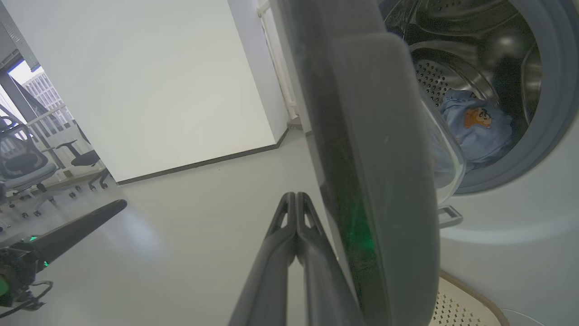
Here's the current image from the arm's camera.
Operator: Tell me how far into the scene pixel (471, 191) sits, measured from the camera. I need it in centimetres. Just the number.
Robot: 32
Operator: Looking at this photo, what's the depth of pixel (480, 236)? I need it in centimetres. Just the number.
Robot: 34
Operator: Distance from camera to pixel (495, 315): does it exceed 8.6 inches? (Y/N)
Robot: Y
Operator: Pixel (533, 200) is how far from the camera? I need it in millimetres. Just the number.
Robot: 262
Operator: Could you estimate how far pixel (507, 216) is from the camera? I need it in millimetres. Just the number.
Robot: 296
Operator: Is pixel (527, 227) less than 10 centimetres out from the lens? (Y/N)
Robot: N
